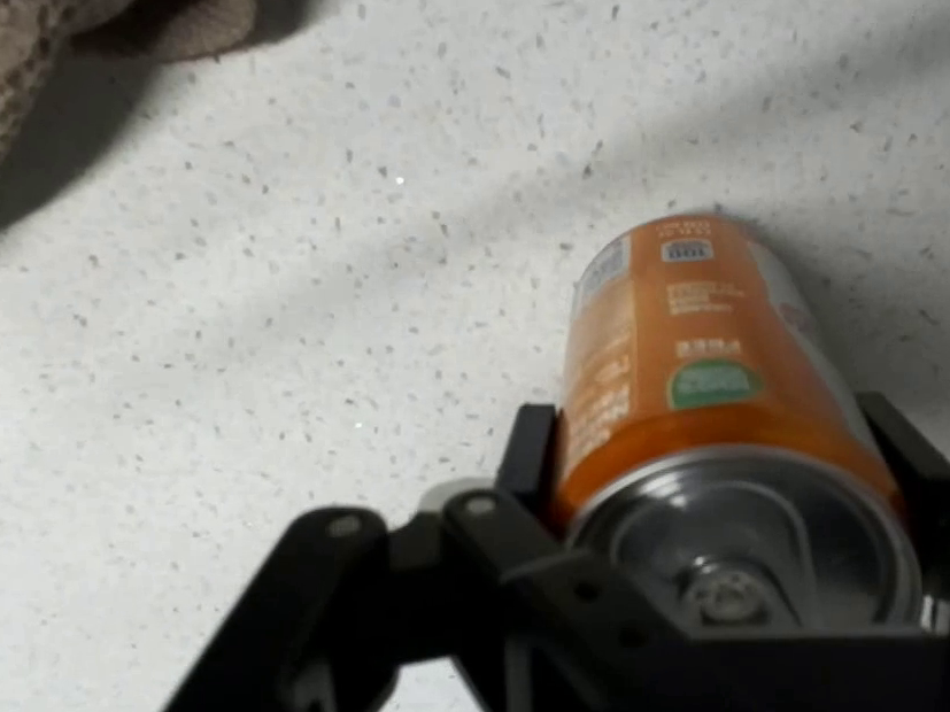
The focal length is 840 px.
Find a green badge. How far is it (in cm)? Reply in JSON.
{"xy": [712, 384], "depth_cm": 13.4}
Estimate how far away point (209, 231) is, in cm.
22.4
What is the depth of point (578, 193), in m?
0.209
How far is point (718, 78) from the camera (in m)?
0.193
